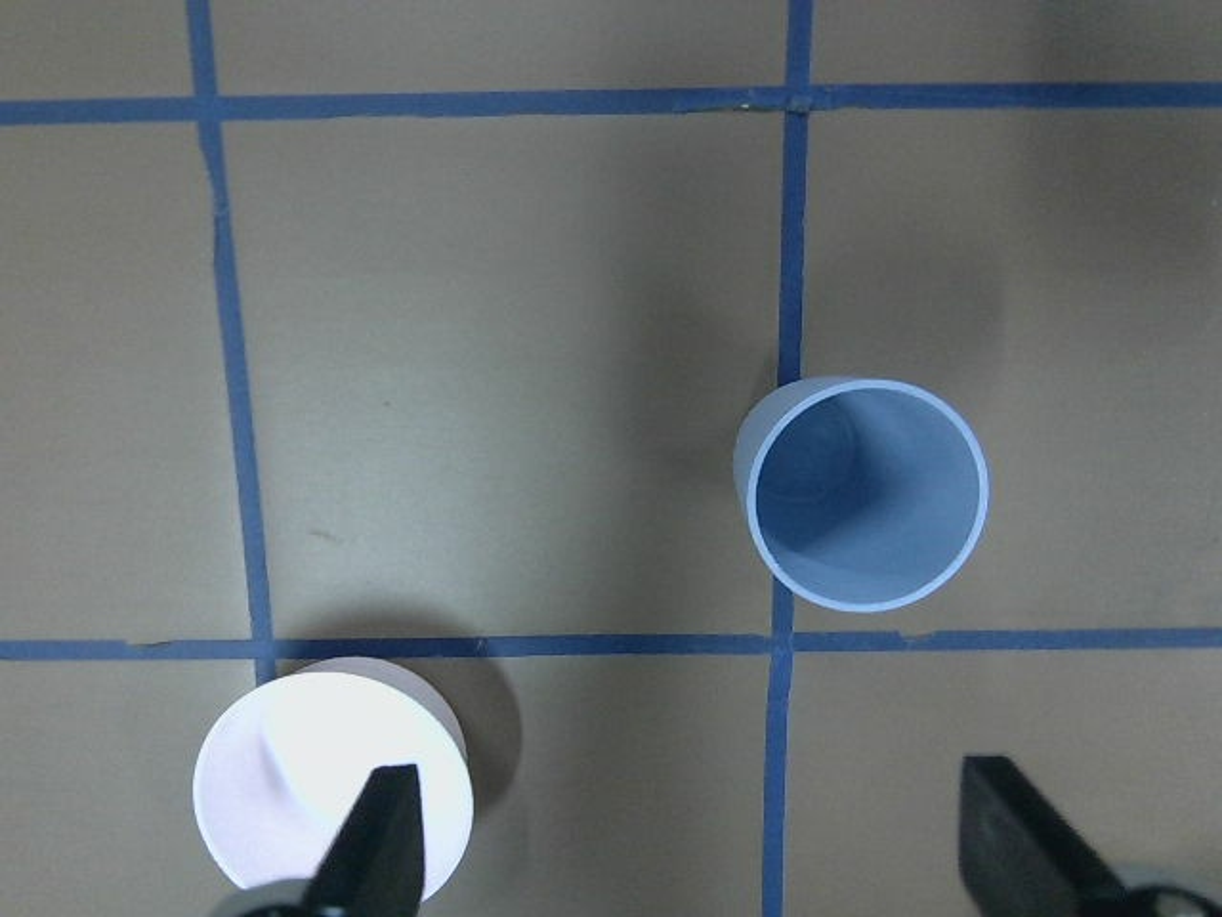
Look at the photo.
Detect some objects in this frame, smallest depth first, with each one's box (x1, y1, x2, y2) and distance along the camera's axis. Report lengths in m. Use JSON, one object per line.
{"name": "blue cup", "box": [733, 378, 989, 613], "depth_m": 0.372}
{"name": "white cup", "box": [193, 657, 474, 900], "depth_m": 0.418}

